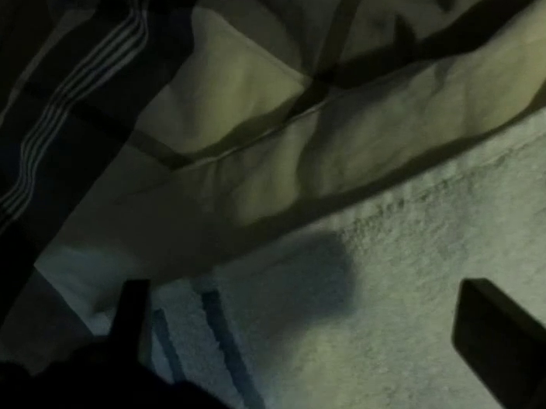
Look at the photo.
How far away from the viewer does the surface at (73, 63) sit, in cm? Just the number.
36.6
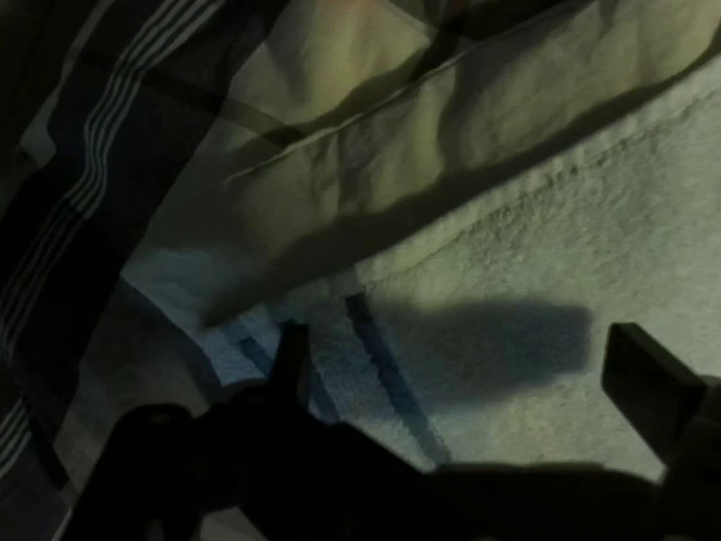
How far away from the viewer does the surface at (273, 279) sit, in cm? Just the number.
17.7
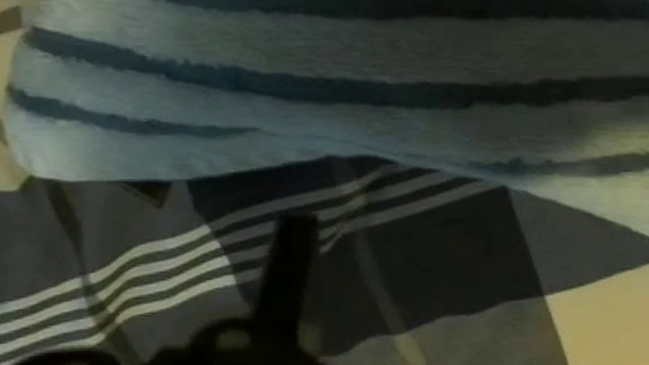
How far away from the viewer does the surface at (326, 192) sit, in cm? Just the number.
42.6
